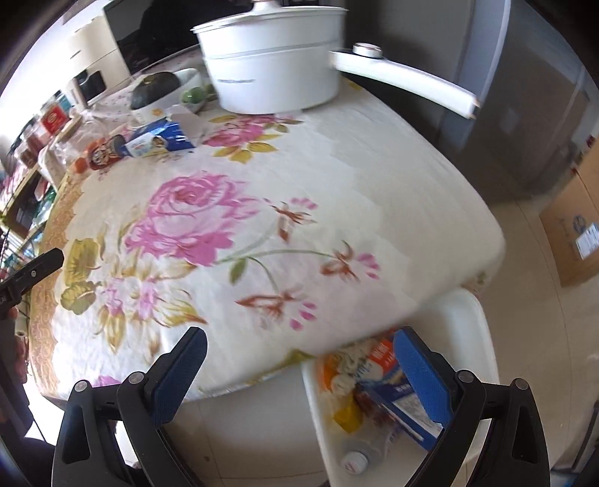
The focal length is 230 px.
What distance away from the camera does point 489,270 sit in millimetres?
221

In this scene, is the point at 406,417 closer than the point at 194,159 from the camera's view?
Yes

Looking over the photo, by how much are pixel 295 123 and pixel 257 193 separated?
0.144 metres

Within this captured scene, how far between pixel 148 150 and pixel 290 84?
0.770 ft

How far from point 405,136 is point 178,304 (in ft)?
1.158

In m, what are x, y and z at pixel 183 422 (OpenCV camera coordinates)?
(-0.281, 0.378, 0.401)

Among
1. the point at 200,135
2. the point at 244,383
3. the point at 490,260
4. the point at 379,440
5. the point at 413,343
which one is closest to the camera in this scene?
the point at 413,343

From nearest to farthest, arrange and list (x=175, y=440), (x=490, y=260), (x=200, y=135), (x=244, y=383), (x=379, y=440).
(x=244, y=383) < (x=490, y=260) < (x=379, y=440) < (x=200, y=135) < (x=175, y=440)

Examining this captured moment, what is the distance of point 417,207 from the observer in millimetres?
218

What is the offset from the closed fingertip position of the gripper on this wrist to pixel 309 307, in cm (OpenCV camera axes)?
(0.6, -0.1, 5.4)

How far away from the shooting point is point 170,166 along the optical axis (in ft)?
0.911

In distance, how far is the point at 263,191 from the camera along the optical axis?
239mm

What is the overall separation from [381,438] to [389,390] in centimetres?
9.8

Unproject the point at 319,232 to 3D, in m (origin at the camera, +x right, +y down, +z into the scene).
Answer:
(0.017, -0.028, 0.212)

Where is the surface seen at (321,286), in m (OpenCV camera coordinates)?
(0.017, 0.019, 0.190)

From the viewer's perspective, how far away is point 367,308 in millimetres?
180

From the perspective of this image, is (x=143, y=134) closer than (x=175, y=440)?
Yes

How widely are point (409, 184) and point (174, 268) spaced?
270 millimetres

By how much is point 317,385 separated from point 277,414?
290 mm

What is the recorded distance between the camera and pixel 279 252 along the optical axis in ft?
0.675

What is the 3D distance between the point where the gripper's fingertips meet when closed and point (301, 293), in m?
0.061

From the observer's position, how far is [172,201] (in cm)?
24.6

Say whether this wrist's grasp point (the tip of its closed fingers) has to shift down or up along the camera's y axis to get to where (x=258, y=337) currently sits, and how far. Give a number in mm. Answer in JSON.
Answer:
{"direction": "down", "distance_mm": 22}

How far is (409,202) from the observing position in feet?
0.724

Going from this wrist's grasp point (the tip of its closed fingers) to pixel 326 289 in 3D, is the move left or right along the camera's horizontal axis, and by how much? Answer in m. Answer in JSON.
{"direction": "right", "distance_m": 0.020}

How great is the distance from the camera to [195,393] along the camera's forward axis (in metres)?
0.166

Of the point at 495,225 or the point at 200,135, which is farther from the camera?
the point at 200,135
